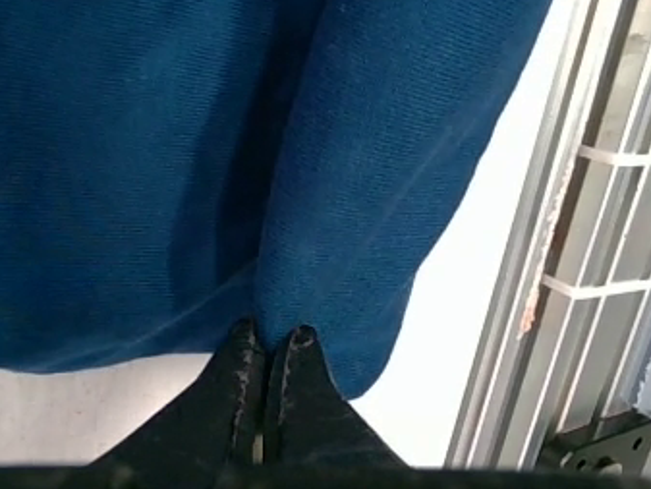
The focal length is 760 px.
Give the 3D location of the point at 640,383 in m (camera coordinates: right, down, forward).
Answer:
(0.132, 0.058, 0.319)

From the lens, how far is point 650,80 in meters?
0.248

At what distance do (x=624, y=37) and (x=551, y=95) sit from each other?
3.1 centimetres

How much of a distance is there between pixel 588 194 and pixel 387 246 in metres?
0.131

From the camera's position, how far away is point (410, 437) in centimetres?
23.4

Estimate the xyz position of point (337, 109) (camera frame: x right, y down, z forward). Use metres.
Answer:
(0.002, -0.023, 0.131)

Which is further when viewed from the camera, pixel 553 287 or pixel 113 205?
pixel 553 287

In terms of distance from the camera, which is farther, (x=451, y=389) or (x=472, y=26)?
(x=451, y=389)

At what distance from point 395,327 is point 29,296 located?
8.2 cm

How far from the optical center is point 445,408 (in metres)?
0.239

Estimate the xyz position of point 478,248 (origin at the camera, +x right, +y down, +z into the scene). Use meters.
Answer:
(0.044, 0.001, 0.219)

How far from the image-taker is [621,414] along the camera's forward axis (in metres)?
0.320

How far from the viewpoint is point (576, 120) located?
0.253 meters

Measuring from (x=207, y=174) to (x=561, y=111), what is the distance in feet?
0.499

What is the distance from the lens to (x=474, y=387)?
27.9 centimetres

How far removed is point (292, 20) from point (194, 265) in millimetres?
49

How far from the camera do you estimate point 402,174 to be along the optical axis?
140 mm

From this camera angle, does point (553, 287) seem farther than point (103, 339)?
Yes

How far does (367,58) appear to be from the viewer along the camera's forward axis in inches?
5.08

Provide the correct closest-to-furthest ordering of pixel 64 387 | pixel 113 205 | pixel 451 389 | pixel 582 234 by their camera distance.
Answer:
pixel 113 205 < pixel 64 387 < pixel 451 389 < pixel 582 234

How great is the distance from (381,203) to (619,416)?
0.225m

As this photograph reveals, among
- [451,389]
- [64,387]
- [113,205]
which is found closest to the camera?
[113,205]

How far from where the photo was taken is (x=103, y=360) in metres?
0.148
